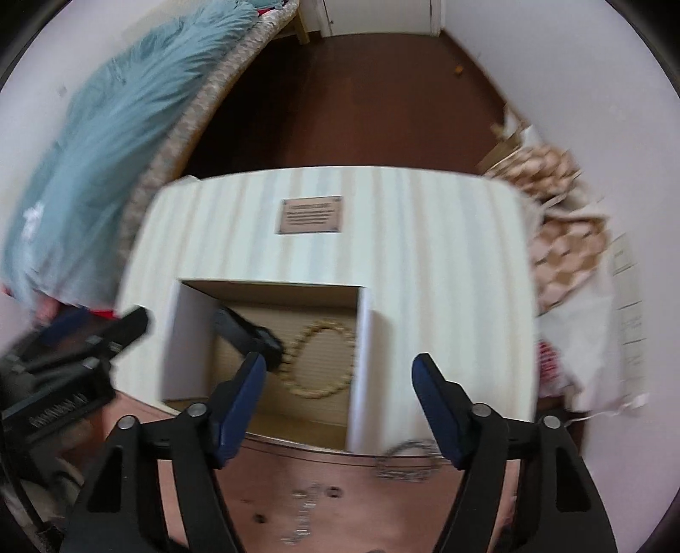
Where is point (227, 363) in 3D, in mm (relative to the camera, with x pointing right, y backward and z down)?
(-119, -258, 80)

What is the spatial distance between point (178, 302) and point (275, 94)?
140.2 centimetres

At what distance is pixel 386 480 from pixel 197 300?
261 mm

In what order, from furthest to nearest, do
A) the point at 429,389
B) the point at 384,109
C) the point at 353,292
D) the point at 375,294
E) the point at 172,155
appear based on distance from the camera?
the point at 384,109, the point at 172,155, the point at 375,294, the point at 353,292, the point at 429,389

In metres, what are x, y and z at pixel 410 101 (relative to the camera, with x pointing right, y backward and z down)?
(0.332, -0.944, -0.860)

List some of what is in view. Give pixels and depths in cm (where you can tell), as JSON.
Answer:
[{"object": "silver chain bracelet", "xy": [406, 462]}, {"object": "striped cream box", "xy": [425, 238], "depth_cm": 26.5}, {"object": "black watch", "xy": [249, 334], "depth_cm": 21.3}, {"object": "gold bead bracelet", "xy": [323, 362]}]

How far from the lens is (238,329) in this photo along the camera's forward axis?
8.31 inches

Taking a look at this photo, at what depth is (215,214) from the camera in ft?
1.05

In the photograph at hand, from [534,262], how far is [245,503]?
696mm

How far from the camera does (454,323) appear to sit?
23.6 cm

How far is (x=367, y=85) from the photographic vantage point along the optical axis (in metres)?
1.02

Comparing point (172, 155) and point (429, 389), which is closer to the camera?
point (429, 389)

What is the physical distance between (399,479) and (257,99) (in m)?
1.61

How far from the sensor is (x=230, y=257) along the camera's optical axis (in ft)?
0.97

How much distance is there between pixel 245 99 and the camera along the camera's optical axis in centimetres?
114.1

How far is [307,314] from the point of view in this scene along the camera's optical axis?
10.16 inches

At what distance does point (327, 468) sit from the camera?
0.698 ft

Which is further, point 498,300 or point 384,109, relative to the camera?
point 384,109
